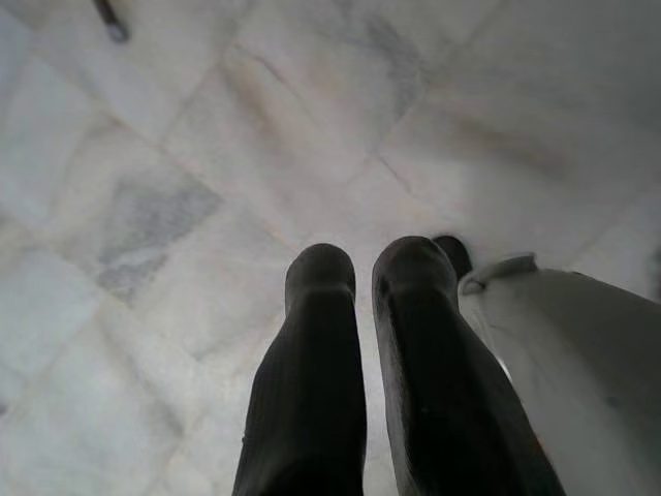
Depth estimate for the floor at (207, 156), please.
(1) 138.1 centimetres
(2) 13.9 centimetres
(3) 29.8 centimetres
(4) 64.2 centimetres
4

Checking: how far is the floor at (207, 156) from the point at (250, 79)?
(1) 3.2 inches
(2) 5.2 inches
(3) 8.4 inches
2

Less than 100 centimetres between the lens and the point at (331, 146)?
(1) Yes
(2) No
1

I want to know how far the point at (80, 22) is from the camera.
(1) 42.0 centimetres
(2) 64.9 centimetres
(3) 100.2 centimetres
2

